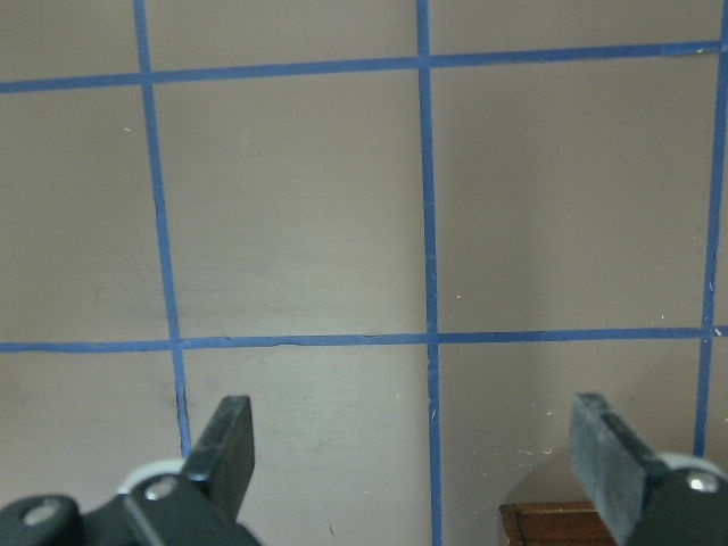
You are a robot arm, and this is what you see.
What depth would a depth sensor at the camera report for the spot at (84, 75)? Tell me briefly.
Depth: 462mm.

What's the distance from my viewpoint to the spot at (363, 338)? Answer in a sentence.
I'd say 486mm.

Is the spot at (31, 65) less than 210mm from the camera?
No.

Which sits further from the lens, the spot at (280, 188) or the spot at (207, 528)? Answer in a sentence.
The spot at (280, 188) is deeper.

